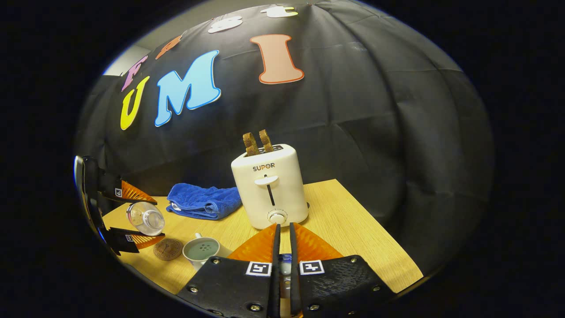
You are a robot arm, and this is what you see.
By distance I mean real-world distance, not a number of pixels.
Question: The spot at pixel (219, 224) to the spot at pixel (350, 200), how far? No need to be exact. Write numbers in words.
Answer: Thirty-two centimetres

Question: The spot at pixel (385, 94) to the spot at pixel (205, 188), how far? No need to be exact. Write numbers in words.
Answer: Seventy-one centimetres

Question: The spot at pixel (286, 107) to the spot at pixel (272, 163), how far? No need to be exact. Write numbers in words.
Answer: Thirty centimetres

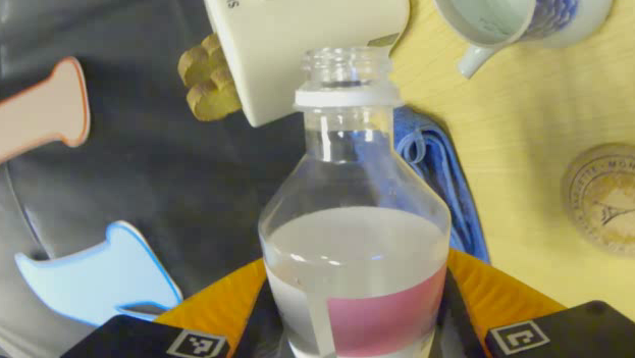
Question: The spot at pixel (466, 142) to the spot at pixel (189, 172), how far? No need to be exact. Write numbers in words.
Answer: Thirty-nine centimetres

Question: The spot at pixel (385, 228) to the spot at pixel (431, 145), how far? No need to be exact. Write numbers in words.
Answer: Twenty-five centimetres

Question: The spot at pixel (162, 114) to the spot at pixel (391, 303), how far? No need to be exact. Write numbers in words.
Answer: Forty-seven centimetres

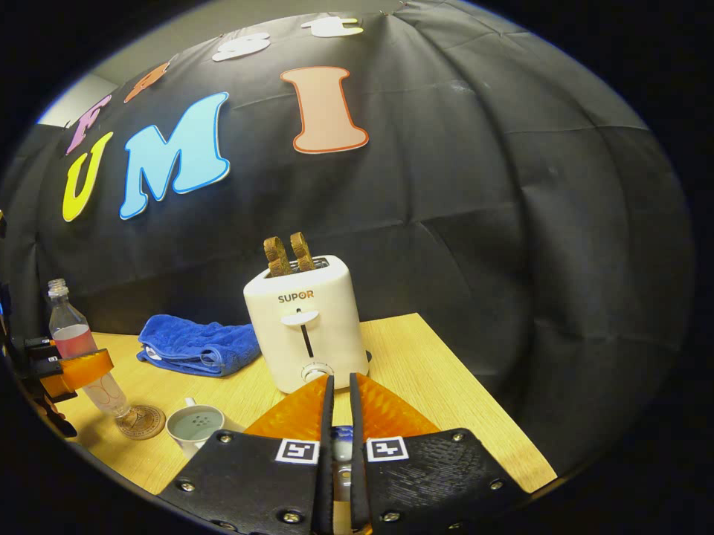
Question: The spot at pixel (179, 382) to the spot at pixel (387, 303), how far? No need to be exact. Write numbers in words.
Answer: Forty-four centimetres

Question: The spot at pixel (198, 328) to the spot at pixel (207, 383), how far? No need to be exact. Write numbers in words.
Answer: Twenty-one centimetres

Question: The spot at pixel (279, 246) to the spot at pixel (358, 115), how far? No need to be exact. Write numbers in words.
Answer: Thirty-nine centimetres

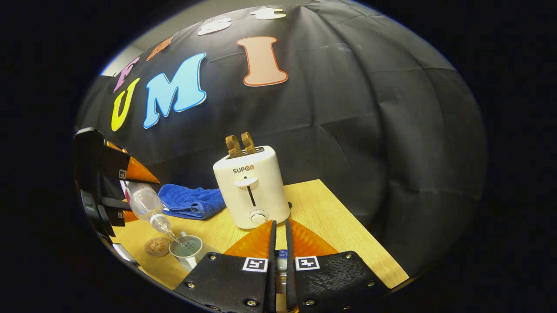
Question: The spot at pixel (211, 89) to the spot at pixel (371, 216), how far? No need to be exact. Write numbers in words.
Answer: Seventy-six centimetres

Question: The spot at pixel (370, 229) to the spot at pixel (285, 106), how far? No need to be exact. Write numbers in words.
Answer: Sixty centimetres

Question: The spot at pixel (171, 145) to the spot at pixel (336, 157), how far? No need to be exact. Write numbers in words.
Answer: Sixty centimetres

